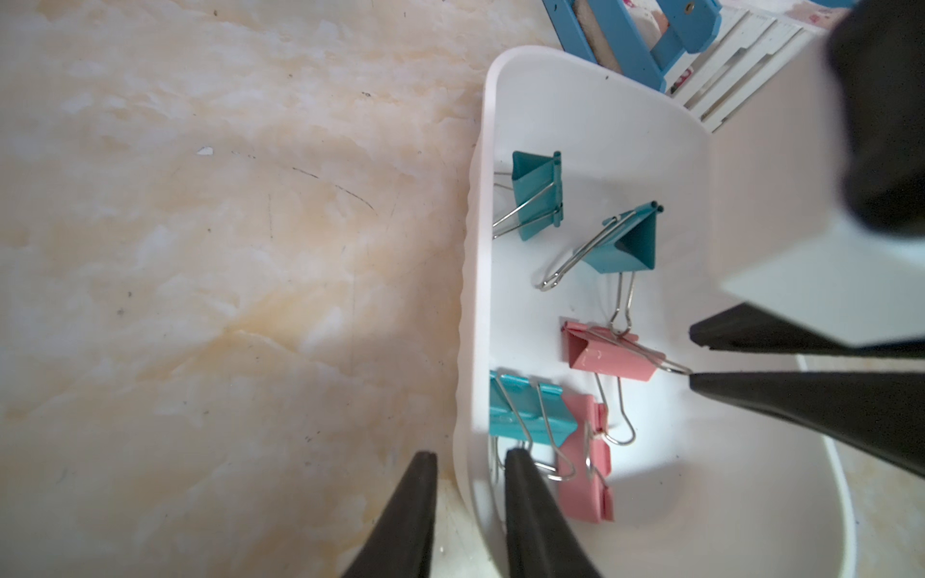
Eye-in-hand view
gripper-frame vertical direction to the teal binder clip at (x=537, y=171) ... Up
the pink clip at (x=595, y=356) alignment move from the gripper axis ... 71 mm to the right, 23 mm down
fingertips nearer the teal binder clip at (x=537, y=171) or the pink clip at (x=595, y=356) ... The pink clip
